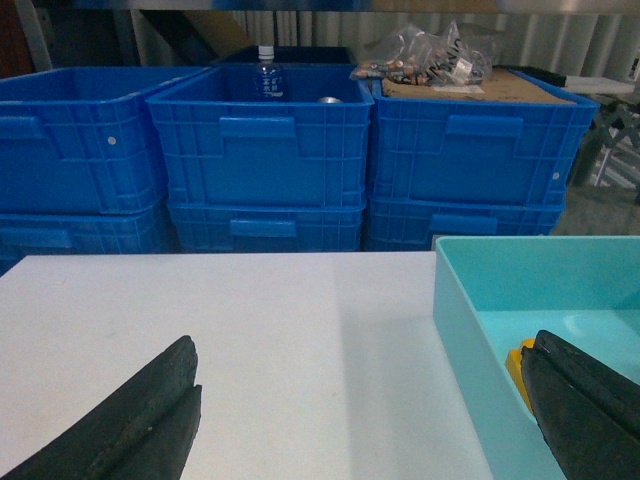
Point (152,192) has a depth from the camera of 609 mm.
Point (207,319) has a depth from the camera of 481 mm.
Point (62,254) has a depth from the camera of 623 mm.
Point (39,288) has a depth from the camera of 530 mm.
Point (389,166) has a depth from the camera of 634 mm.
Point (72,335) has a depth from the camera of 456 mm.
